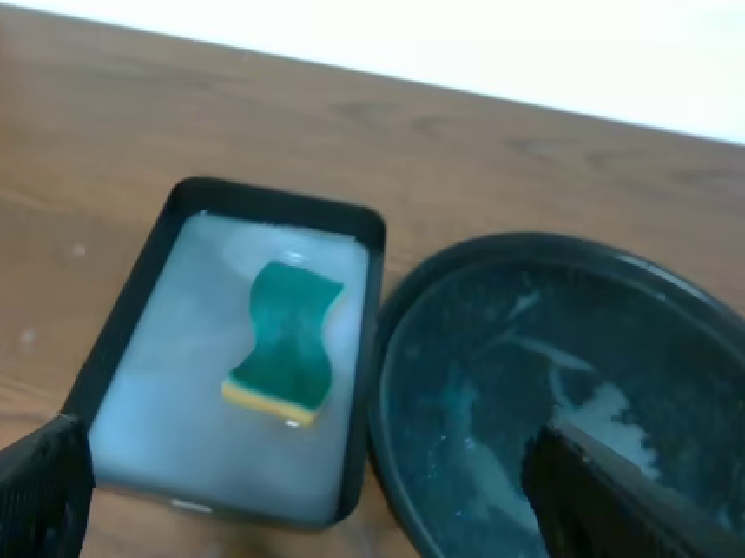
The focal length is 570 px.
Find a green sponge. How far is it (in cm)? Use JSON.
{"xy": [278, 383], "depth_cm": 38.2}
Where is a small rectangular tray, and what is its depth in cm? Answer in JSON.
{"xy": [212, 195], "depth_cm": 50.5}
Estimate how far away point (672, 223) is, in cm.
58.0
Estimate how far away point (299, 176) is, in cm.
57.4
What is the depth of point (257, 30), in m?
0.71
